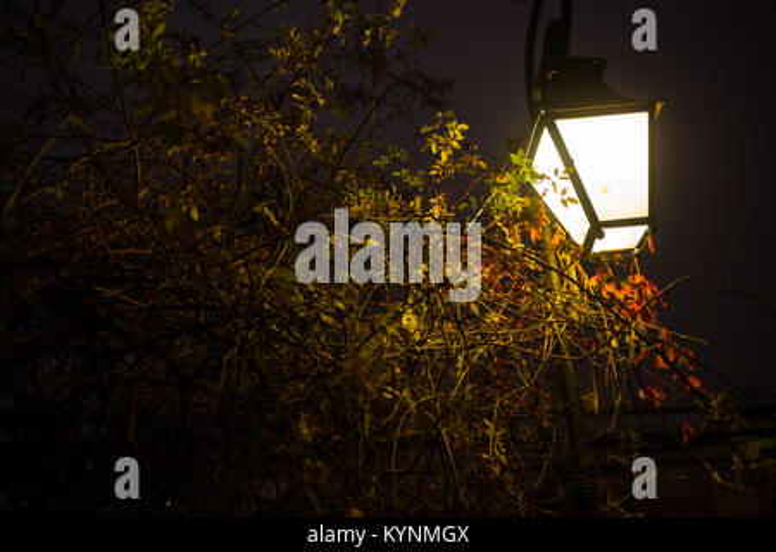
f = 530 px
<question>Tell which is farther away: the spot at 421,435 or the spot at 578,294. Reply in plain English.</question>
<answer>The spot at 578,294 lies farther out.</answer>
<question>In this photo, does the street lamp at 590,149 lie less than 71 cm from the point the shot was taken from?</question>
<answer>No.</answer>
<question>Give me the range from the camera to the spot at 619,475. Round it. Reply in plain English.</question>
<answer>Depth: 177 cm.</answer>
<question>Find the depth of the spot at 404,382. Round it. Reply in plain English.</question>
<answer>It's 166 cm away.</answer>
<question>How far from the spot at 578,294 is the street lamp at 590,149? Round it. Reply in plain English.</question>
<answer>Around 48 cm.</answer>
<question>Kindly provide the distance between the spot at 404,382 and the spot at 619,475. Round it. Reply in plain English.</question>
<answer>About 80 cm apart.</answer>
